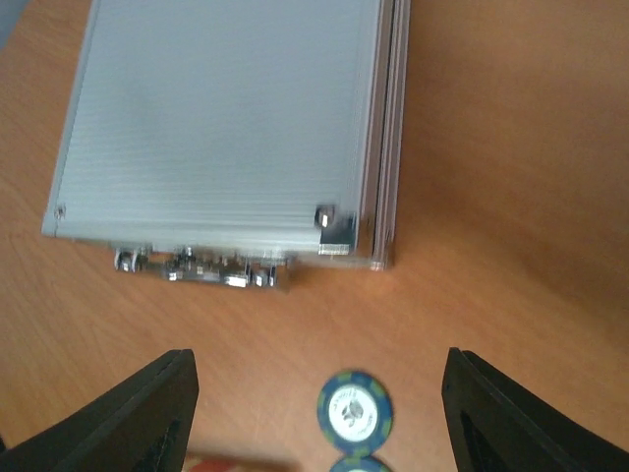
### Is the spot at pixel (311,246) less than 83 mm out from the lens? Answer yes or no.
No.

### Guess how far the spot at pixel (314,49) is from the lens. Reply in plain English.
173 mm or so.

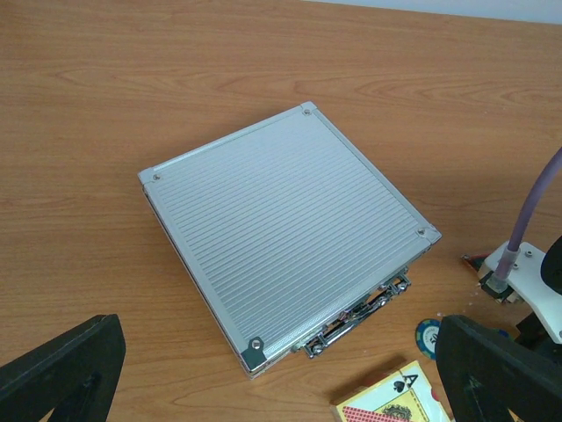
### Is the spot at pixel (72,235) less than 800 mm out from the lens? Answer yes or no.
Yes.

### Guess how far the spot at pixel (390,216) is from the lens. Reply in plain English.
312 mm or so.

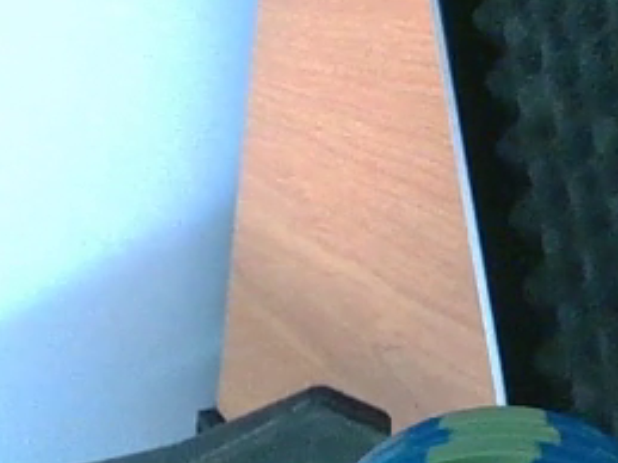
### Is the spot at pixel (526,445) less than 160 mm out from the lens? Answer yes or no.
Yes.

### Guess how far the spot at pixel (573,68) is from the lens. Reply in plain English.
289 mm or so.

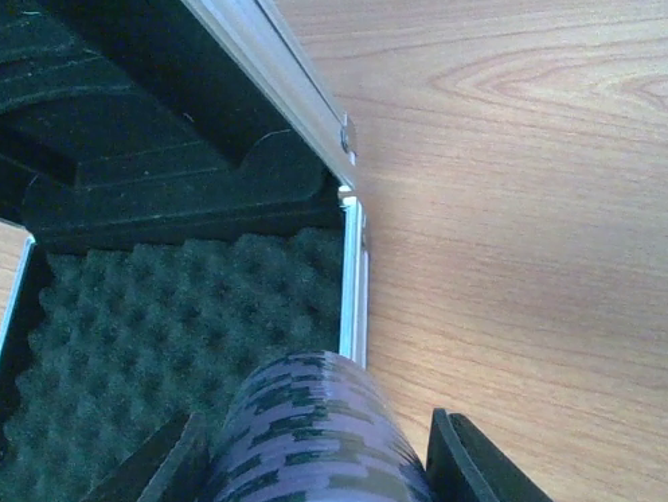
### Is the spot at pixel (532,94) less than 100 mm out from the lens? Answer yes or no.
No.

### Guess how far the spot at pixel (469,463) is from the lens. Reply in plain English.
72 mm or so.

